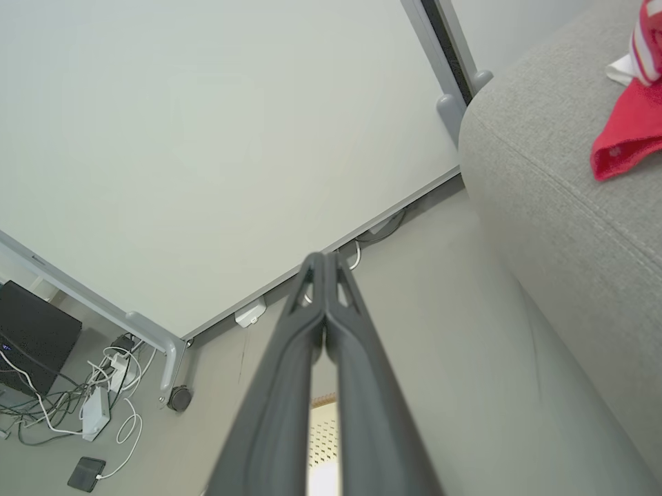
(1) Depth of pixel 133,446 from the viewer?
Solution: About 933 mm from the camera.
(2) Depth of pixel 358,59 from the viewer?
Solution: About 617 mm from the camera.
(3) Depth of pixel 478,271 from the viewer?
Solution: About 655 mm from the camera.
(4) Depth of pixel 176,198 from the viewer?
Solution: About 738 mm from the camera.
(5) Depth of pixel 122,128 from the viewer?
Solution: About 638 mm from the camera.
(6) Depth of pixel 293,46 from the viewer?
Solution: About 592 mm from the camera.
